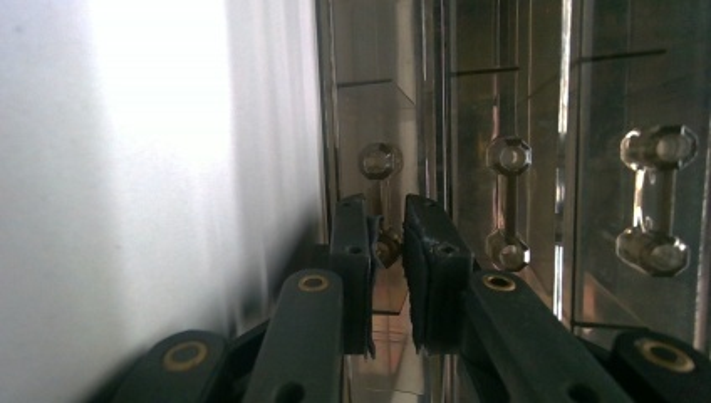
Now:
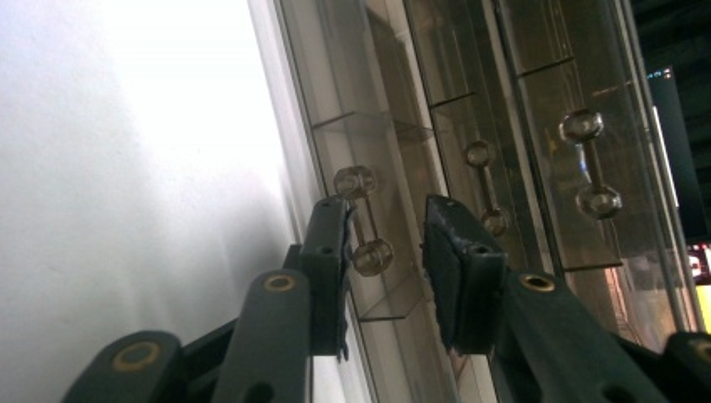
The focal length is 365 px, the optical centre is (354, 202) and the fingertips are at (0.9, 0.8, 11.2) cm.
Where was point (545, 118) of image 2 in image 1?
[613, 123]
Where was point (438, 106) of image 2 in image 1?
[460, 75]
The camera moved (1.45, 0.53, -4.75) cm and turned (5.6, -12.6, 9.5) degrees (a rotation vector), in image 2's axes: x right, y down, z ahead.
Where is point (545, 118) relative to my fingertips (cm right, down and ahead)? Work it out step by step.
Match in image 1: (613, 123)
Lens distortion: small
With the camera's turn undone = (613, 123) rotated by (-5.6, 12.6, -9.5) degrees = (731, 91)
Shift in x = 731 - 545 = 186 px
Pixels from centre = 731 - 354 = 377 px
Depth = (focal length * move right - pixels from centre * move ahead) / shift = (365 * 1.45 - 377 * (-4.75)) / 186 = (529.25 - (-1790.75)) / 186 = 2320 / 186 = 12.5 cm
Right of the camera = (x - centre x) * depth / focal length = (545 - 354) * 12.5 / 365 = 6.5 cm
Down from the camera = (y - centre y) * depth / focal length = (118 - 202) * 12.5 / 365 = -2.9 cm
From the fingertips = (right, down, depth) - fingertips = (6.5, -2.9, 12.5) - (0.9, 0.8, 11.2) = (5.6, -3.7, 1.3) cm
Would the fingertips close on that exact spot? no
